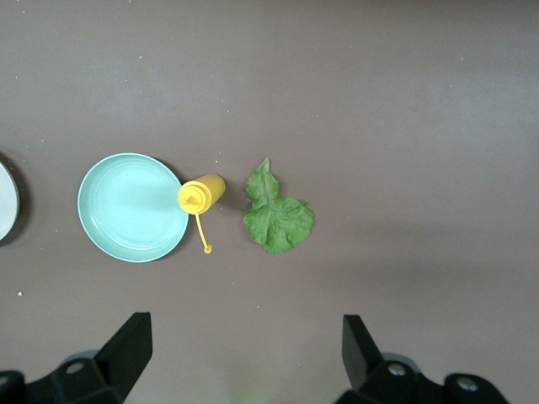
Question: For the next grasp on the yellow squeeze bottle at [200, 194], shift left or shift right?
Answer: Left.

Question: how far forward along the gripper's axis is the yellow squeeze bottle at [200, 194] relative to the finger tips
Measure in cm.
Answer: About 29 centimeters.

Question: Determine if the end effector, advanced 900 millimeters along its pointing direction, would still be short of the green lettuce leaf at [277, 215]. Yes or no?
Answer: No.

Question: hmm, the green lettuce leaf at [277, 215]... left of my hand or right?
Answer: Right.

